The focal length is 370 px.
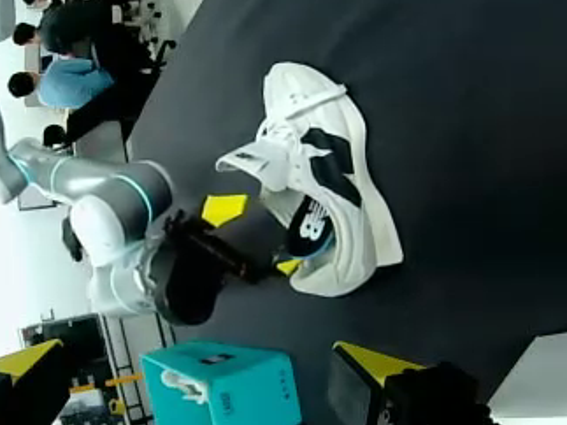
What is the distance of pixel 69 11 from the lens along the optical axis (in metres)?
2.227

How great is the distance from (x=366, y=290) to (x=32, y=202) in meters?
3.195

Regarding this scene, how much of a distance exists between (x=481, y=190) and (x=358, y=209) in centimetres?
12.5

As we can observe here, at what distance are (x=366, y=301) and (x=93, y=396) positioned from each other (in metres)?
2.796

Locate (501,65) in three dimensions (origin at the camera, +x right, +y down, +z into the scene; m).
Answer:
(0.205, -0.127, 0.276)

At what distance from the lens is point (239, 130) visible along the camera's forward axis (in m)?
0.622

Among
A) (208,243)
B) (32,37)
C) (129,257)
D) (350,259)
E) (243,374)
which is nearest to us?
(350,259)

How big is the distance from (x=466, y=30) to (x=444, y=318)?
284mm

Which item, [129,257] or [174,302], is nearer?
[174,302]

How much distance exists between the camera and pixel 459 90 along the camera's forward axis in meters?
0.316

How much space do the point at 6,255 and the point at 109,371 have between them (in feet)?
4.527

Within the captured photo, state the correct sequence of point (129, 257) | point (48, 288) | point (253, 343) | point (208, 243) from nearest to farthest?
point (208, 243), point (129, 257), point (253, 343), point (48, 288)

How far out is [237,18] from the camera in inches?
22.54

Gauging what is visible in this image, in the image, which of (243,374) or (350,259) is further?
(243,374)

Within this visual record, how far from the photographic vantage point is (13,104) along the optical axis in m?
2.826

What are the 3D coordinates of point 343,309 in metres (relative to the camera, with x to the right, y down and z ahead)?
(0.083, 0.128, 0.480)

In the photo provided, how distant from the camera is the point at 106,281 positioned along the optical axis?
50.8cm

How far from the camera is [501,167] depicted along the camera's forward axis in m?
0.297

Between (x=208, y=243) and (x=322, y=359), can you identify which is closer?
(x=208, y=243)

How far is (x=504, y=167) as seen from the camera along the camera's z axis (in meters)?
0.294

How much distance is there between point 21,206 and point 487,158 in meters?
3.372

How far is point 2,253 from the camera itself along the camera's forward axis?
99.38 inches

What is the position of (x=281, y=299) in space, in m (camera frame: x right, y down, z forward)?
(0.000, 0.139, 0.588)
